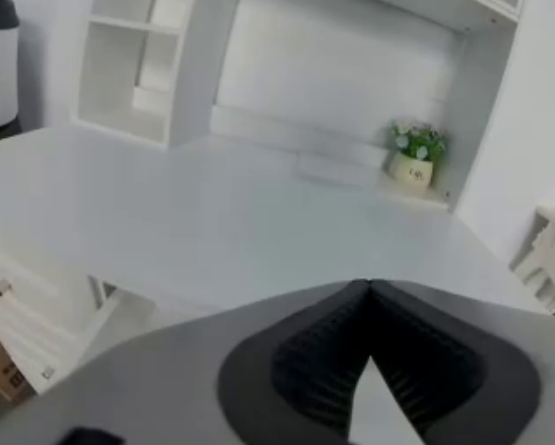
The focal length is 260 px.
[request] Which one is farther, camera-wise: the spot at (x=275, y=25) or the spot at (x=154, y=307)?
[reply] The spot at (x=275, y=25)
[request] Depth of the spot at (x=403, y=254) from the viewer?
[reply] 39.2 cm
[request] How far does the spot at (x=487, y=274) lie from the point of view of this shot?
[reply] 35.8 cm
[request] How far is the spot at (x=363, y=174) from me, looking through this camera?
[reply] 67.7 cm
